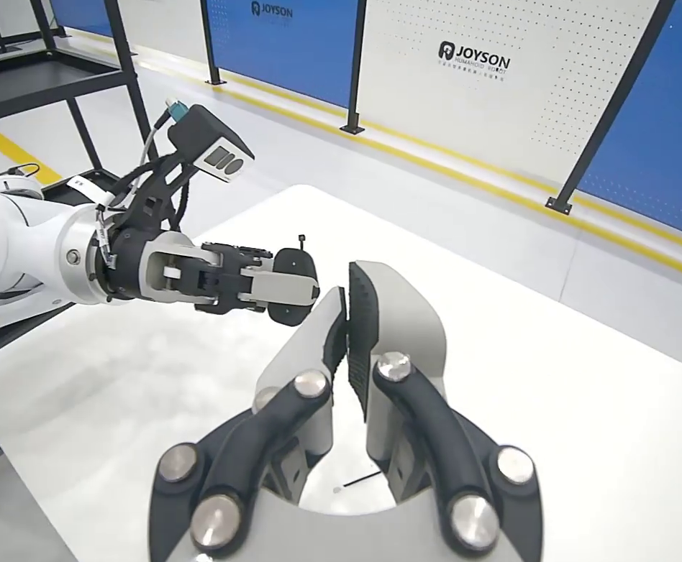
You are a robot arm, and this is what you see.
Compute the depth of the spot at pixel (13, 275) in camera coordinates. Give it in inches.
10.1
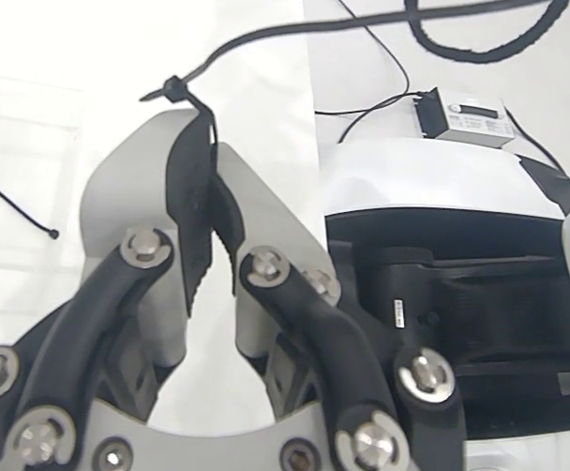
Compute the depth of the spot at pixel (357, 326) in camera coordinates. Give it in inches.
3.5
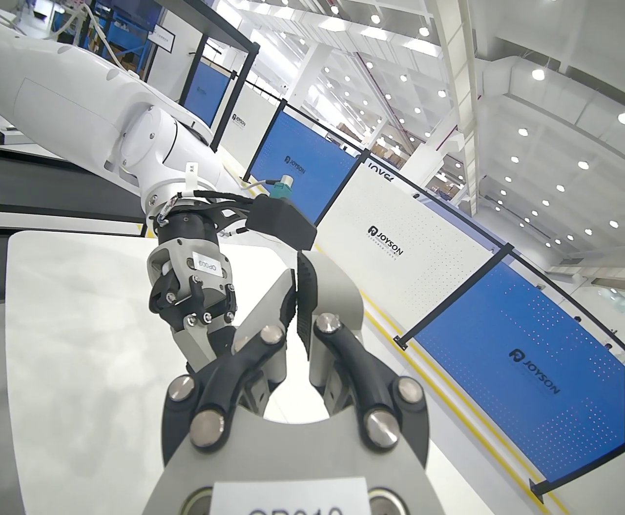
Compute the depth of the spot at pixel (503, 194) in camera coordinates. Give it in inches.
226.7
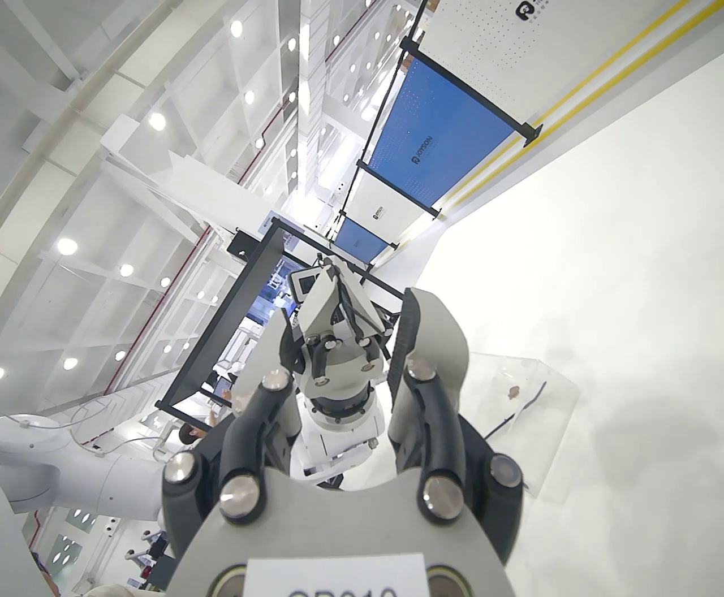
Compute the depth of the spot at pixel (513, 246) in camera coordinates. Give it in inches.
15.1
